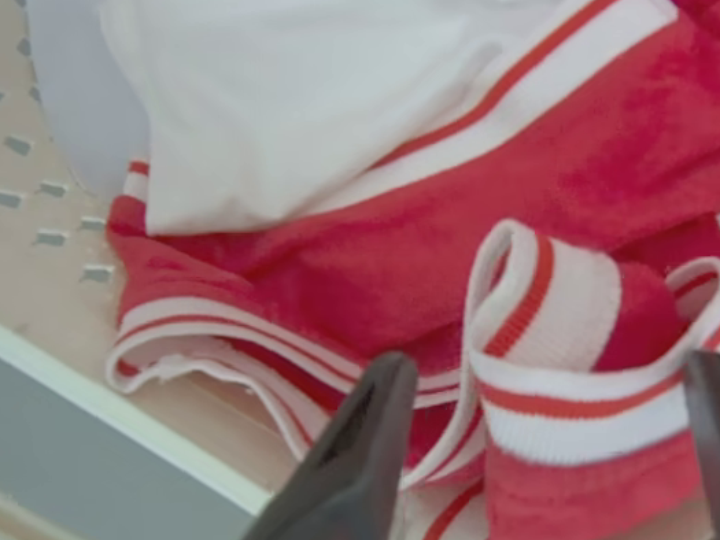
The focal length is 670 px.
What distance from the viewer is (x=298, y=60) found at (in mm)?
183

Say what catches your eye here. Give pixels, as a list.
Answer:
- red-and-white striped cuff [561,344]

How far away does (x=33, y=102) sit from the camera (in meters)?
0.22

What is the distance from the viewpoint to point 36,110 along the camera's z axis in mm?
218

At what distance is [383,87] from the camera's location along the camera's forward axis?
175 mm

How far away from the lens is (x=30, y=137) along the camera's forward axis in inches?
8.41

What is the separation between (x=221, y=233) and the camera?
200 mm
